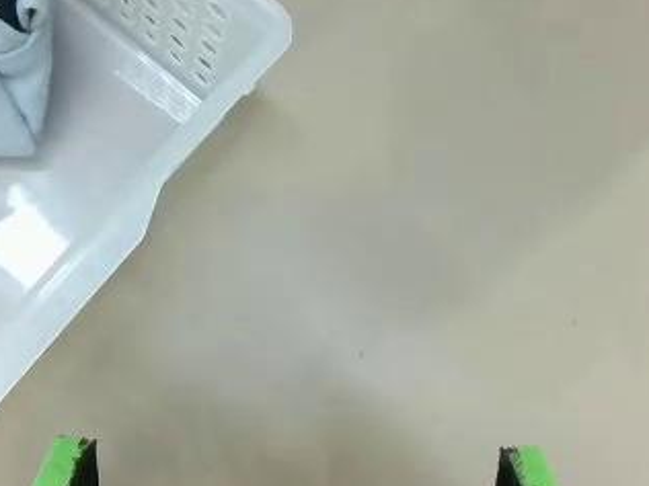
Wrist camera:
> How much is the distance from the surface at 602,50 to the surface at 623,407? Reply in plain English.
Looks like 135 mm.
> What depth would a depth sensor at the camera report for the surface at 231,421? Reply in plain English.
It's about 237 mm away.
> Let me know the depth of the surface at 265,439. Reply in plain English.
Its depth is about 238 mm.
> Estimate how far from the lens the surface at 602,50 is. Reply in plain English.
That's 275 mm.
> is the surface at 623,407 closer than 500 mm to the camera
yes
